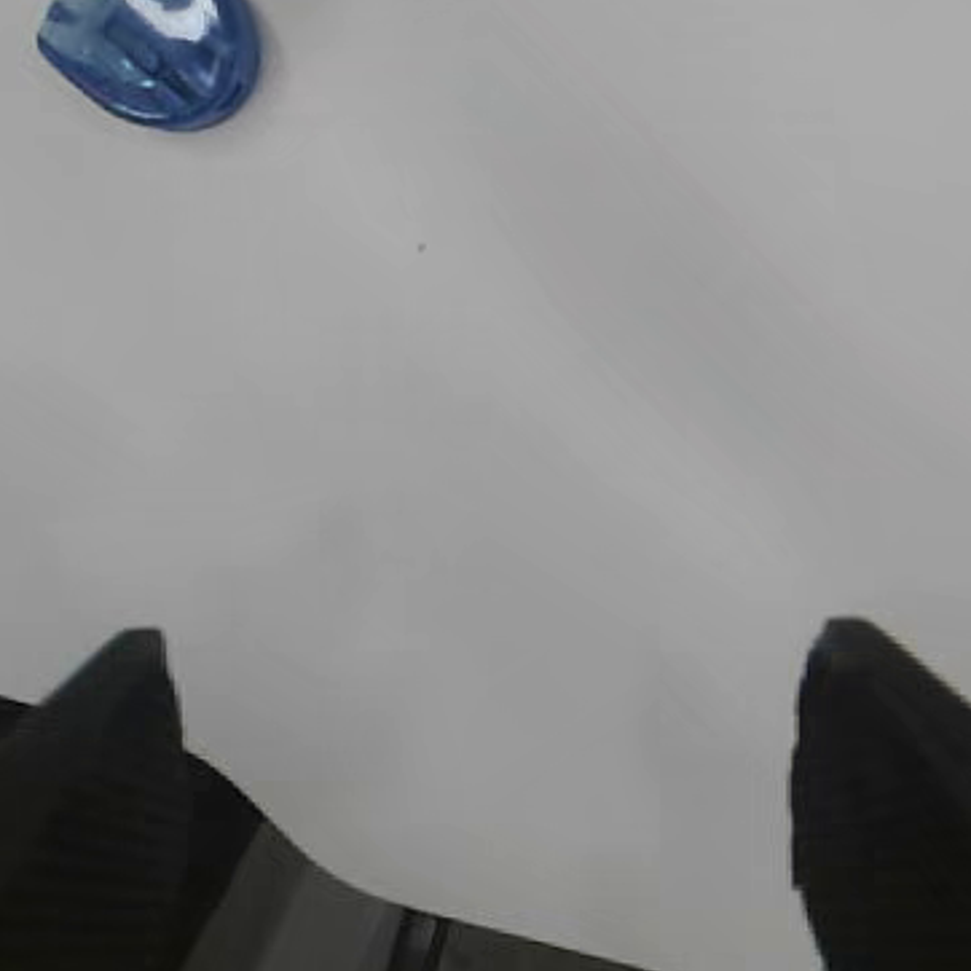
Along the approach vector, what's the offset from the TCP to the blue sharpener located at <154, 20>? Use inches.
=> Around 6.7in
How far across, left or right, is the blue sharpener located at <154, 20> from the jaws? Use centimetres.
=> Left: 6.1cm
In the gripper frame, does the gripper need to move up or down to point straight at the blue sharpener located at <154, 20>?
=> Up
